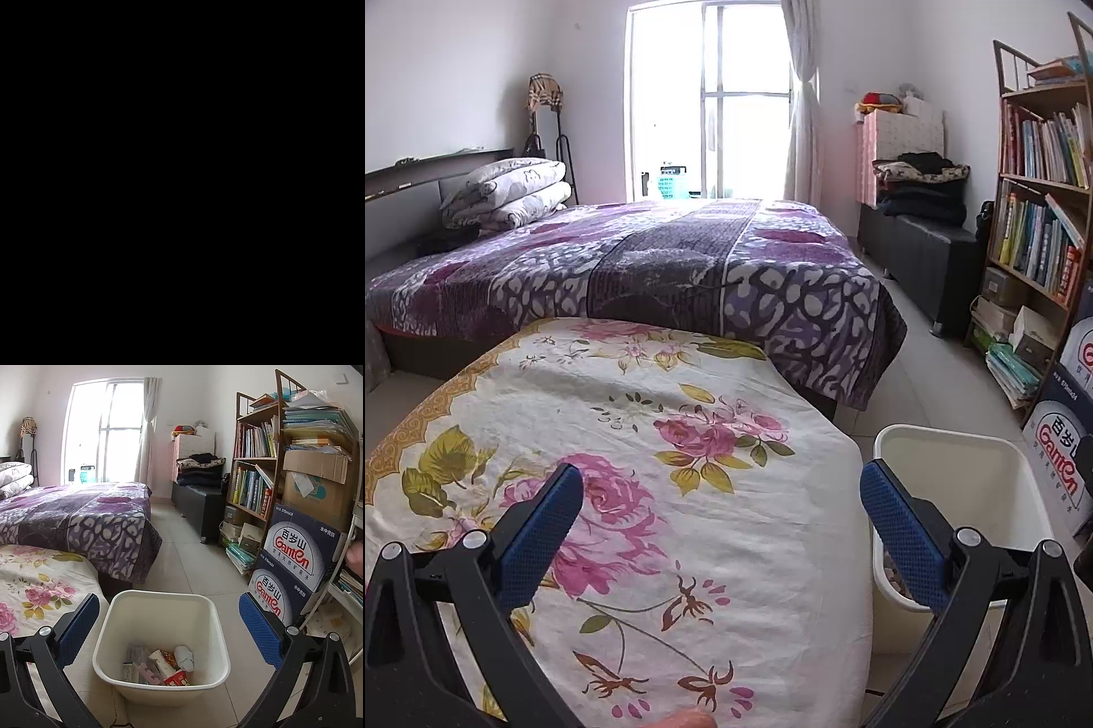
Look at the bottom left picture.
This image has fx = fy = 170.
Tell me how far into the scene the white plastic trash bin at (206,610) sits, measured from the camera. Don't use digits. Thirty-seven centimetres
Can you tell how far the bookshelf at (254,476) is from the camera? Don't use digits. Ninety-two centimetres
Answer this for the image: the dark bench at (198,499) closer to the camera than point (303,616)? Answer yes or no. No
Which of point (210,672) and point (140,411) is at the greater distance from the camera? Point (140,411)
